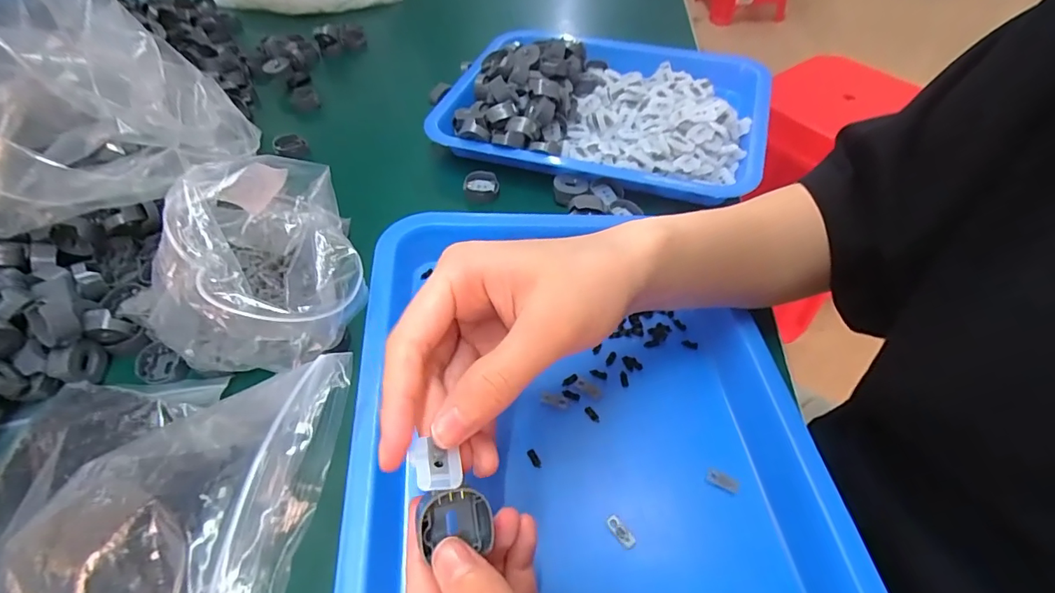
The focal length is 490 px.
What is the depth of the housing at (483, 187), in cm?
41.0
